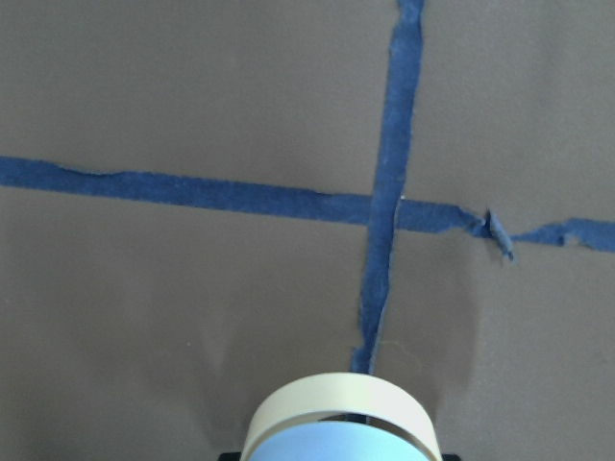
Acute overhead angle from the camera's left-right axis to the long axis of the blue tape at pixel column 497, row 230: 57°
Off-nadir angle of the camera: 9°
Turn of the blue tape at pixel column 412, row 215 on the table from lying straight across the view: 6°
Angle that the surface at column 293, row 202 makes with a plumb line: 90°
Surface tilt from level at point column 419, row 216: 0°
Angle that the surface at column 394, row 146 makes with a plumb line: 90°
